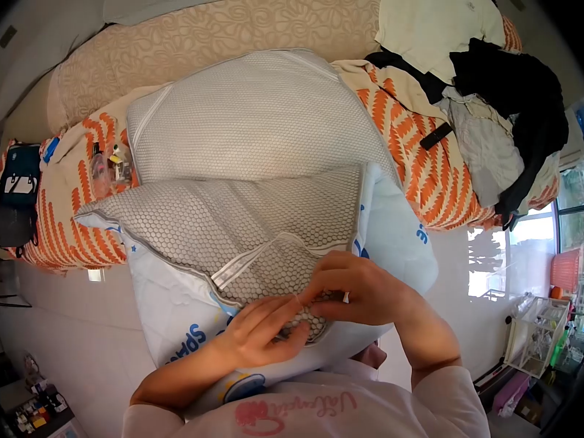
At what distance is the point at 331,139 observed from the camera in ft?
1.783

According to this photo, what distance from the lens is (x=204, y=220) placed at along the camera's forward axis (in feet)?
1.158

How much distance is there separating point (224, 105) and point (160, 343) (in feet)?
1.948

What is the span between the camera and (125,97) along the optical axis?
55.1 centimetres

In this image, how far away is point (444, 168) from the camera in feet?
2.053

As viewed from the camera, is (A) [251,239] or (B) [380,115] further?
(B) [380,115]

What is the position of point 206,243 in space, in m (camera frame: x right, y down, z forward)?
(-0.135, 0.039, 0.335)

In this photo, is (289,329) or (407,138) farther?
(407,138)

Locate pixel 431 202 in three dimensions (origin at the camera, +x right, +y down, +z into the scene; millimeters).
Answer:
(465, -58, 639)

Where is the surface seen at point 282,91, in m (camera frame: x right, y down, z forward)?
(-0.021, -0.353, 0.547)

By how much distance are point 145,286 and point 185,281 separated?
17.4 cm

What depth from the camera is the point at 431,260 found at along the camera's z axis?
17.29 inches

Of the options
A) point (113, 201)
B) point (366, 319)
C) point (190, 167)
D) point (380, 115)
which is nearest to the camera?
point (366, 319)

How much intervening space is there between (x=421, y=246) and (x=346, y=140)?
0.318m

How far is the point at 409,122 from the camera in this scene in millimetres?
591

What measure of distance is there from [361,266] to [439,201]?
0.597m

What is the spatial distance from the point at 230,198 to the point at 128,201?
0.197 metres

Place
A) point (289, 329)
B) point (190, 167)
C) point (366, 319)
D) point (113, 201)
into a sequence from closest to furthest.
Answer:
1. point (366, 319)
2. point (289, 329)
3. point (113, 201)
4. point (190, 167)

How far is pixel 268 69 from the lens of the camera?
1.816 feet

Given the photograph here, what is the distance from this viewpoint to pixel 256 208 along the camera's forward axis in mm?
433

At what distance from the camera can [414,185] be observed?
0.583 metres

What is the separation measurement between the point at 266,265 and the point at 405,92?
29.20 inches

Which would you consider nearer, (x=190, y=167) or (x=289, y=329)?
(x=289, y=329)
